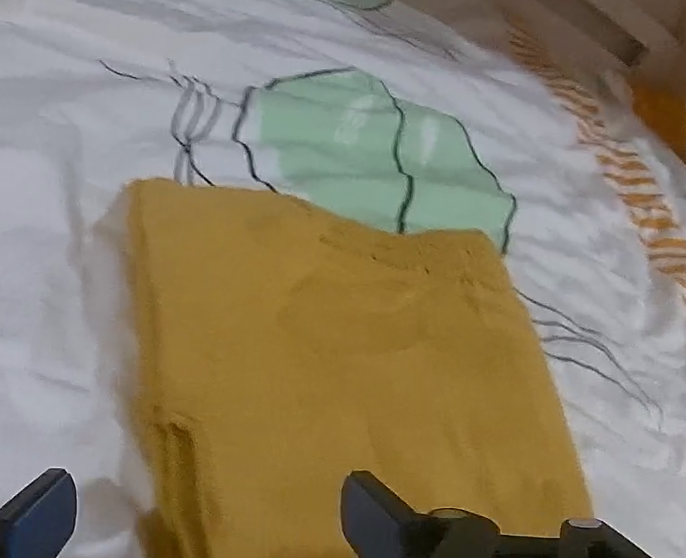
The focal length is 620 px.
**Question:** Give me the range from the camera to the point at x=581, y=148. In centimetres, please.
**Answer:** Approximately 76.9 cm.

**Question:** Which is closer to where the photo was taken from, the point at x=656, y=251 or the point at x=486, y=208?
**Answer:** The nearer one is the point at x=486, y=208.

**Question:** Along the viewing direction, how far away is the point at x=166, y=464 in centimetres?
**Answer:** The depth is 20.0 cm.

**Question:** Camera distance of the point at x=683, y=59 in centimetres?
**Answer:** Roughly 125.4 cm from the viewpoint.

**Question:** I want to know how far the point at x=73, y=10 is from the camera. In centimetres, please.
**Answer:** It's about 40.1 cm away.

